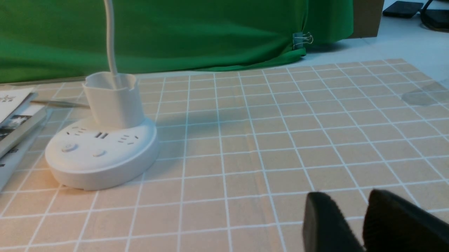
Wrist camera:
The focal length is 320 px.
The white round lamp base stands 0.034 meters high.
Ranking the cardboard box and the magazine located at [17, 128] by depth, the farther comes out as the cardboard box.
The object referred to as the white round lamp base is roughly 0.131 meters long.
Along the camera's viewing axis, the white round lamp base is 0.365 meters out.
